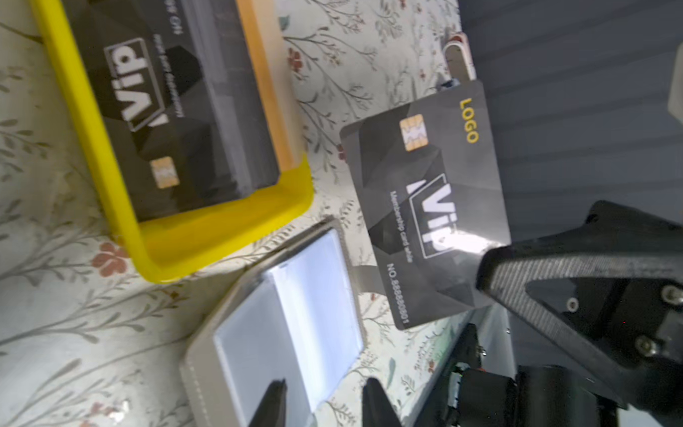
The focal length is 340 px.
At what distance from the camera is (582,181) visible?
1.799 ft

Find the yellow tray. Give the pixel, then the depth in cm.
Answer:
(50, 9), 9.2 cm

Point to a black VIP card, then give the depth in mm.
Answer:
(424, 202), 133 mm

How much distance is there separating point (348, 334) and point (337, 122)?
0.154 metres

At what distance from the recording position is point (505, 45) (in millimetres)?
555

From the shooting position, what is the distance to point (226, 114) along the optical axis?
13.4 centimetres

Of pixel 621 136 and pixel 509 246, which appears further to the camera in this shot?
pixel 621 136

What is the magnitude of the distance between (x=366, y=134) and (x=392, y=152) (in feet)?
0.038

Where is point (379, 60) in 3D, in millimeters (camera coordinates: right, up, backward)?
(35, 138, -327)

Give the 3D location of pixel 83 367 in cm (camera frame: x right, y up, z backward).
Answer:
(-10.2, -5.7, -12.8)

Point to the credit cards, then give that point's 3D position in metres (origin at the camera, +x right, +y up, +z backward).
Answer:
[164,82], at (-0.069, 0.047, -0.126)

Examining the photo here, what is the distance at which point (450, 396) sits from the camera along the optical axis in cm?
39.0

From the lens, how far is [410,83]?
0.380 meters

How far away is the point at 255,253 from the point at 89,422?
0.103 metres

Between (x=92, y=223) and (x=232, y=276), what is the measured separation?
7.4cm

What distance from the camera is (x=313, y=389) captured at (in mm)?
224

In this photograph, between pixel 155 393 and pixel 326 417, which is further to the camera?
pixel 326 417

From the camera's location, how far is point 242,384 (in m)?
0.160

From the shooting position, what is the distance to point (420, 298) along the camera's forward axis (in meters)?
0.144

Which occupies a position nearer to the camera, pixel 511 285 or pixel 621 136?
pixel 511 285
